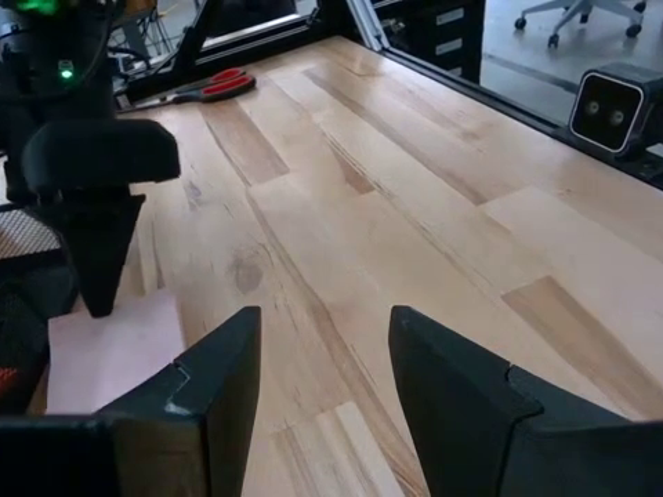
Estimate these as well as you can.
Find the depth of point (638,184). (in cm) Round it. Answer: About 30 centimetres.
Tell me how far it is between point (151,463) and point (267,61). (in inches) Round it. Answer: About 25 inches.
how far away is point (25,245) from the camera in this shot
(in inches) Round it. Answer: About 13 inches.
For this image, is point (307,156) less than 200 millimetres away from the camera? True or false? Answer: False.
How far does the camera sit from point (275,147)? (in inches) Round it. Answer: About 16 inches.
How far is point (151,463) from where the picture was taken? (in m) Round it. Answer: About 0.04 metres.
